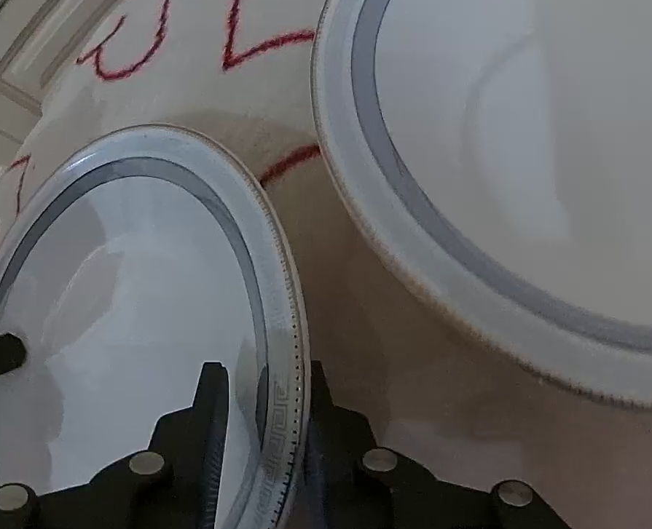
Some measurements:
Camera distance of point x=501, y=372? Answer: approx. 4.3 inches
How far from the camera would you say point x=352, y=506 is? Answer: approx. 2.8 inches
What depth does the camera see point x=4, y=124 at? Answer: approx. 20.7 inches
